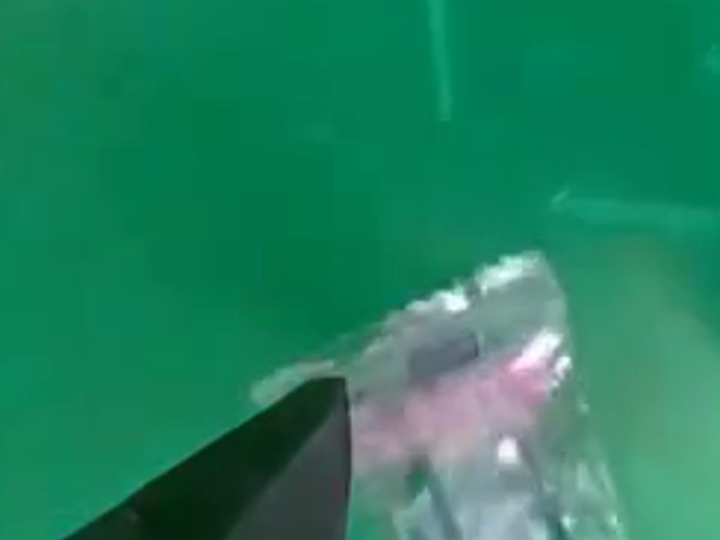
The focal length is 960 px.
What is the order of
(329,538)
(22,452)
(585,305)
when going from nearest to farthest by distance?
(329,538), (585,305), (22,452)

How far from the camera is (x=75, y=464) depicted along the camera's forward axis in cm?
13.7

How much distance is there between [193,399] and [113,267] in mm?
21

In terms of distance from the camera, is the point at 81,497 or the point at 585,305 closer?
the point at 585,305

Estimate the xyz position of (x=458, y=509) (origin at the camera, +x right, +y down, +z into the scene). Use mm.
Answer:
(14, 33, 130)

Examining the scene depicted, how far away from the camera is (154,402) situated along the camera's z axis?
0.132 m

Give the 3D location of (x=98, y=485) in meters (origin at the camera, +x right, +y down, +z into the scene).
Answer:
(-0.035, 0.030, 0.138)

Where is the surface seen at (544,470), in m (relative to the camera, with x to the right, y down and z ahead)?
(0.025, 0.027, 0.126)

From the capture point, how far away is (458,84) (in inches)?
4.25

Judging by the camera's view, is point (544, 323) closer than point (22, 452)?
Yes

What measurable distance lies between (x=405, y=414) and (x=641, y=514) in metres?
0.036

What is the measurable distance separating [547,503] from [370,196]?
0.049 m

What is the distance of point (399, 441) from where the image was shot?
0.127 metres

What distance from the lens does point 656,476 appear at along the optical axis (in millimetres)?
125

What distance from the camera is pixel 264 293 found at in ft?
0.402

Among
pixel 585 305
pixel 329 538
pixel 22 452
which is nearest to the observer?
pixel 329 538

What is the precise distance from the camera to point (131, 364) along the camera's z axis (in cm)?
13.0

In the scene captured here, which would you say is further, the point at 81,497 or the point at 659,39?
the point at 81,497

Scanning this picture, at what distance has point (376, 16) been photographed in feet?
0.349

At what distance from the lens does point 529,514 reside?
0.129 m

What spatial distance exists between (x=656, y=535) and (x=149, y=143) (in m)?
0.084
